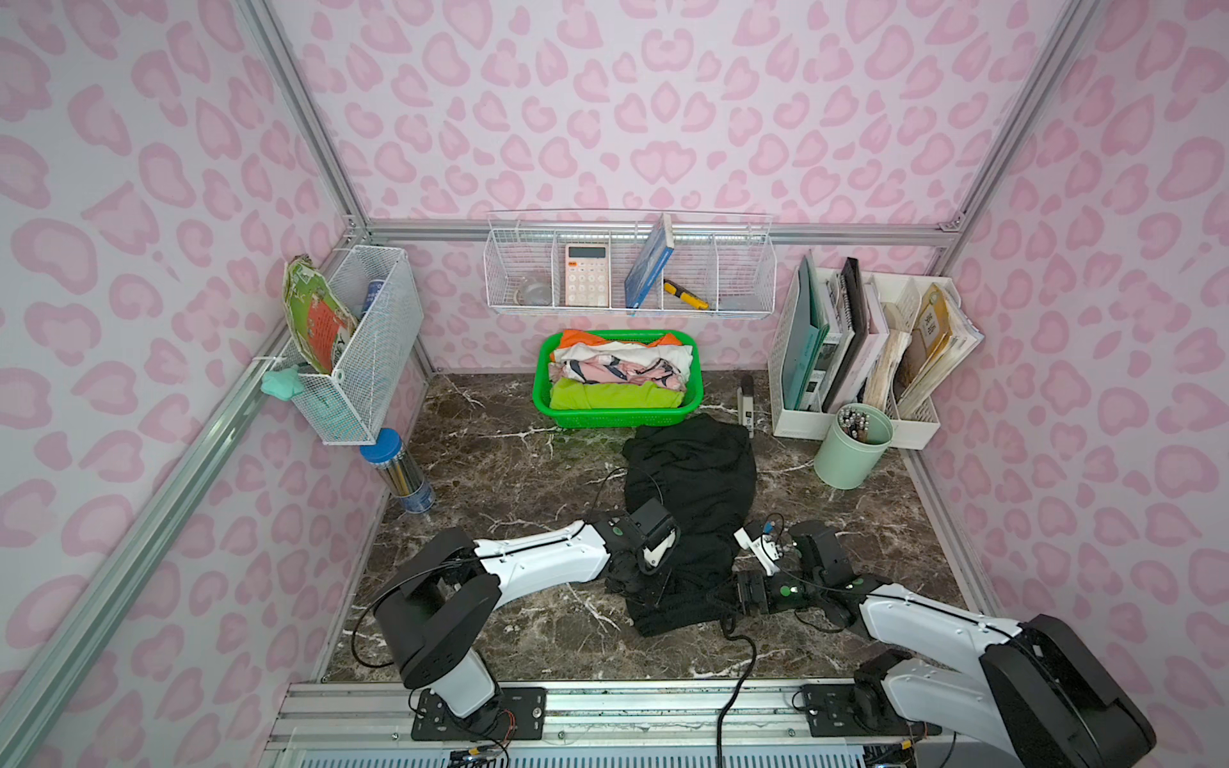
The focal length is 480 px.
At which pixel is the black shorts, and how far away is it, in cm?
(710, 461), 103.9 cm
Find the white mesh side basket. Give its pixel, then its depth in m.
(346, 406), 0.745 m
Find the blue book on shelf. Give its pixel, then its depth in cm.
(657, 256), 88.0 cm
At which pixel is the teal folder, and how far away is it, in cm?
(808, 337), 88.6 cm
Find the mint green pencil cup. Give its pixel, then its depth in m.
(843, 462), 0.958 m
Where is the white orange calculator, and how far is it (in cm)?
(586, 265), 96.4 cm
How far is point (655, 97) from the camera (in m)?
0.815
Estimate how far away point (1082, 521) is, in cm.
74.7
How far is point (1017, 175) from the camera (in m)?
0.847
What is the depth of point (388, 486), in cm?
90.2
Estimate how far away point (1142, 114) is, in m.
0.650
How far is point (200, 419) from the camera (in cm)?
62.9
